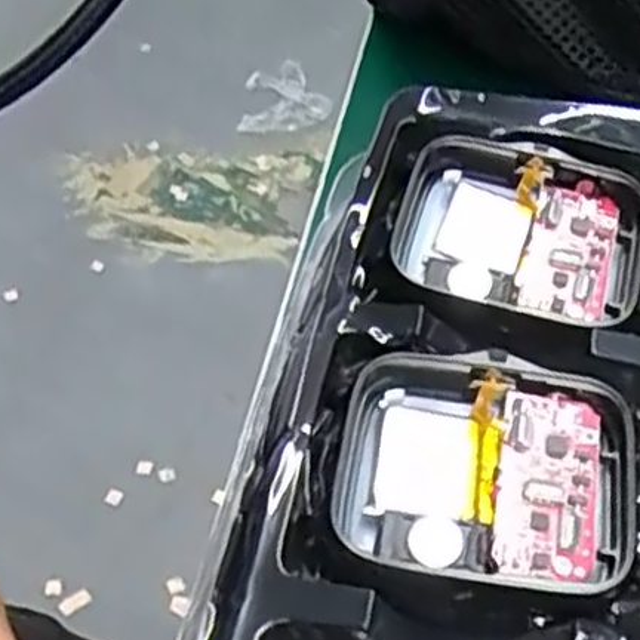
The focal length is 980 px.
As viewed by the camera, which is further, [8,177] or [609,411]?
[8,177]

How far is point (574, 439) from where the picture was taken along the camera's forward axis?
145 millimetres

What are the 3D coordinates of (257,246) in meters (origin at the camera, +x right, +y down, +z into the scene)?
(-0.079, -0.092, 1.257)

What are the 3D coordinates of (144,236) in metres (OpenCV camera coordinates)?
(-0.222, -0.106, 1.276)

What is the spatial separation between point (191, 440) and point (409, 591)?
1.035 m

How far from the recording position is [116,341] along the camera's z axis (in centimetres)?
120.5

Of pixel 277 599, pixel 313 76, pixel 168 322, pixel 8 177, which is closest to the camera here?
pixel 277 599

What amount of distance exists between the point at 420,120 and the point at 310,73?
1.362 metres

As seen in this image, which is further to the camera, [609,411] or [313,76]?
[313,76]

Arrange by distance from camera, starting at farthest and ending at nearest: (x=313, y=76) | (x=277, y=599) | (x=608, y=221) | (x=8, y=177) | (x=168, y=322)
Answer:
(x=313, y=76) > (x=8, y=177) > (x=168, y=322) > (x=608, y=221) > (x=277, y=599)

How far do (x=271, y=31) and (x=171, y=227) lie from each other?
18.68 inches

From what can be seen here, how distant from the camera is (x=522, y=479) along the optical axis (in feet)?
0.463

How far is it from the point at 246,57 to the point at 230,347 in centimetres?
53.1

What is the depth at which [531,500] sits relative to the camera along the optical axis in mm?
139

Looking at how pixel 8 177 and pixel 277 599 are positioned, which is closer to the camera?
pixel 277 599

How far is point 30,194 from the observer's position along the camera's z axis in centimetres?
133.2

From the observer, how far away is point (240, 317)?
3.921 feet

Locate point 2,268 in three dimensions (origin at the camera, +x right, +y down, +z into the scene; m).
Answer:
(-0.390, -0.062, 1.248)

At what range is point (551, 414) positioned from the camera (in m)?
0.147

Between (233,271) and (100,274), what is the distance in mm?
164

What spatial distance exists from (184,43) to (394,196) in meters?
1.407

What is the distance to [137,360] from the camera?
46.90 inches

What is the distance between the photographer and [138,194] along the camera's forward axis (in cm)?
132.0
